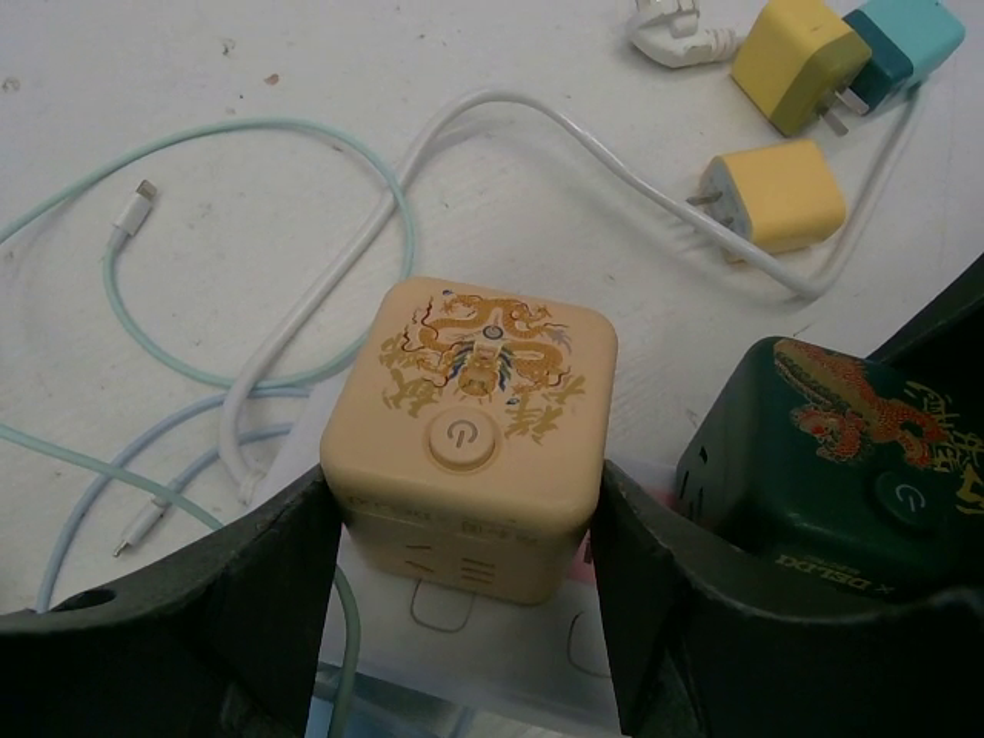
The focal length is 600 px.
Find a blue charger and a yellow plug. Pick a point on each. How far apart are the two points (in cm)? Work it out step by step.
Blue charger: pixel (910, 34), depth: about 26.1 cm
Yellow plug: pixel (777, 196), depth: about 23.3 cm
Difference across the image: about 10.8 cm
Depth difference = 26.1 - 23.3 = 2.8 cm
Distance = sqrt(difference across the image^2 + depth difference^2) = sqrt(10.8^2 + 2.8^2) = 11.2 cm
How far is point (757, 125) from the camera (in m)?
0.277
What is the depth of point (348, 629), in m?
0.154
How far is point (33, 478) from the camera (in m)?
0.205
